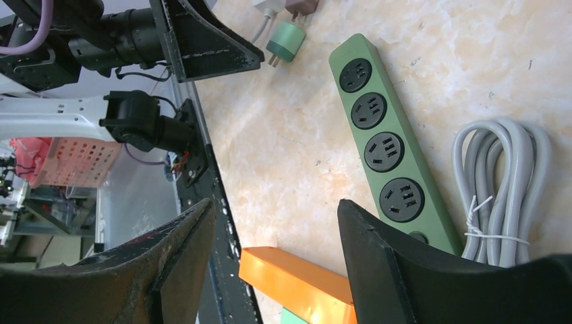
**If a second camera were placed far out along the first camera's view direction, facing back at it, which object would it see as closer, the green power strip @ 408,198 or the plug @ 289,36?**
the plug

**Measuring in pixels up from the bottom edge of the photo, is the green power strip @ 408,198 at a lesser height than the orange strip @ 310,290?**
no

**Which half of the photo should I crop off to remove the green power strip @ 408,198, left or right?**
right

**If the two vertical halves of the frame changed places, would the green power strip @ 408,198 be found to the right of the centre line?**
no

